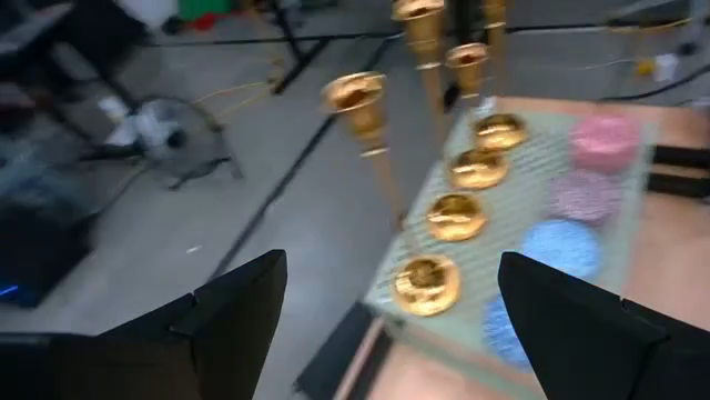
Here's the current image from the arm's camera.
What's the left-right, up-down, front-back correction to get the jaws on the shiny gold candlestick cup at 425,298 (cm)? Round it. Count right and up and forward as positive. [6, -15, 21]
does the blue disc at 560,242 fall within 46 centimetres of gripper tips
Answer yes or no. Yes
